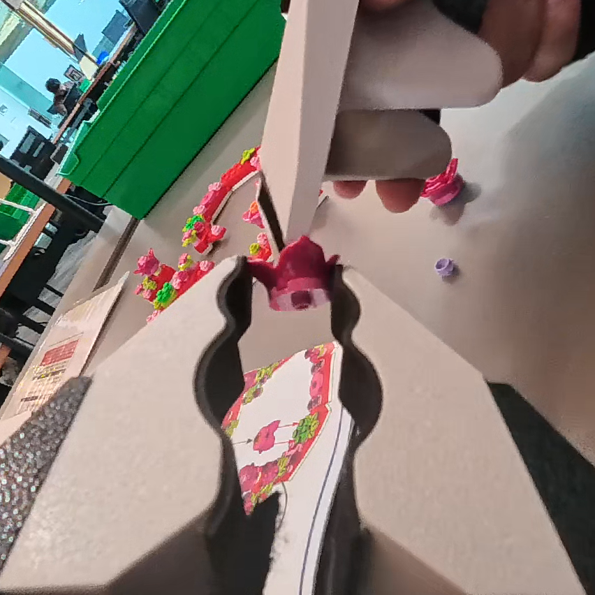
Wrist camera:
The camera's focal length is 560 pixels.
what's the real distance point (447, 47) to point (81, 347)
(Unit: cm) Digits only.
Answer:
47.8
Tell me how much more distant point (242, 456) is than point (510, 563). (Unit: cm) Digits only.
Answer:
17.8
Ranking point (343, 290) and point (447, 47) by distance from the camera, which comes out farther?
Answer:
point (447, 47)
